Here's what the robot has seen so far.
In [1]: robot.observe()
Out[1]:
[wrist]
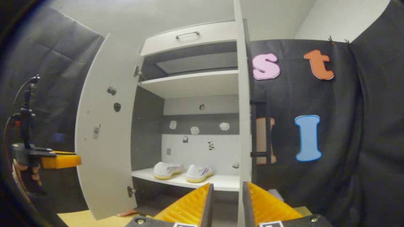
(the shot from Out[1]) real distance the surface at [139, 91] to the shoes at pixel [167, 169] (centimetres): 41.1
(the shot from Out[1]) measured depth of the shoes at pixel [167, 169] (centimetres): 50.4
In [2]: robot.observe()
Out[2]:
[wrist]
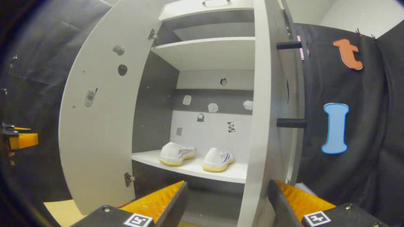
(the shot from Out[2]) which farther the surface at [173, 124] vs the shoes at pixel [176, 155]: surface at [173, 124]
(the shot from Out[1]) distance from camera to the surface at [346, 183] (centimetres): 51.3
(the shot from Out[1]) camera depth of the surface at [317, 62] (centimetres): 74.2
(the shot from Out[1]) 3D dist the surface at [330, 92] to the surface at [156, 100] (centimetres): 103.2
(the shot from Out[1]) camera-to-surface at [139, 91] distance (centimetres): 65.5
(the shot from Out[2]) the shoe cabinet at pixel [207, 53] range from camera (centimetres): 51.8
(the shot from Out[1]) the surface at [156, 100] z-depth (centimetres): 78.5
